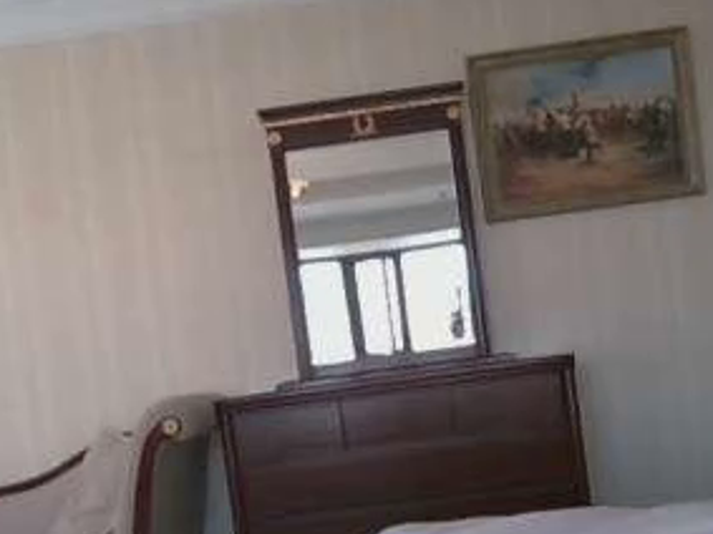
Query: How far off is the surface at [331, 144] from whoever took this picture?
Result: It's roughly 3706 mm from the lens.
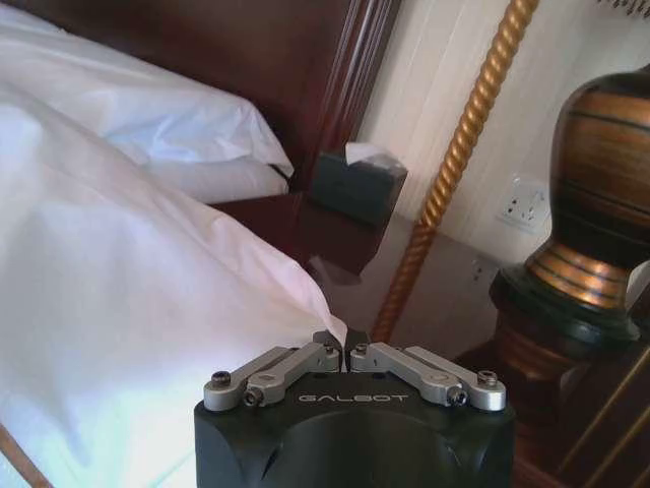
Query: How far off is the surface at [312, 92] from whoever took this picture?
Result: It's roughly 830 mm from the lens.
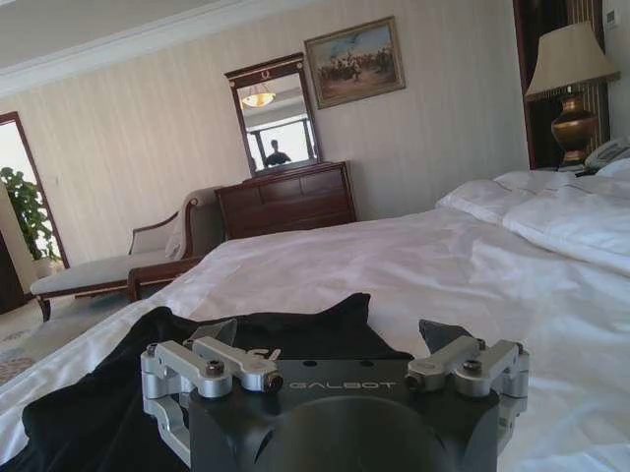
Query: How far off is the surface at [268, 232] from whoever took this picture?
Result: It's roughly 3378 mm from the lens.
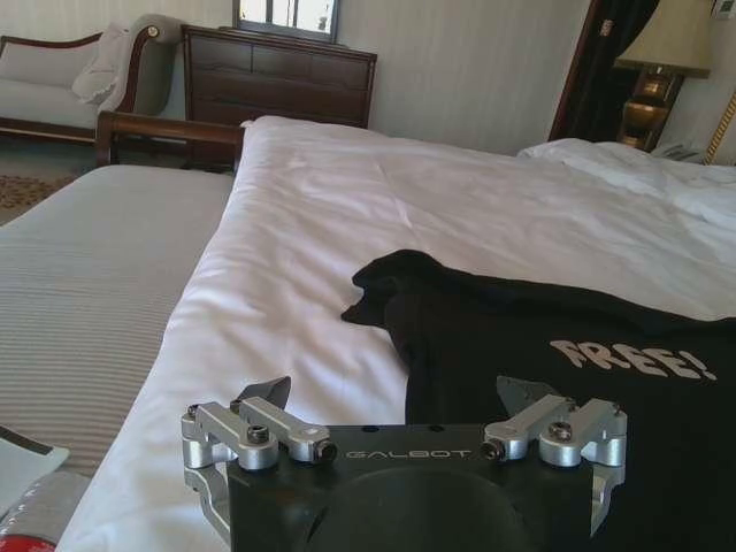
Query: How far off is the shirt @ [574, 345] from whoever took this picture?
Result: It's roughly 474 mm from the lens.
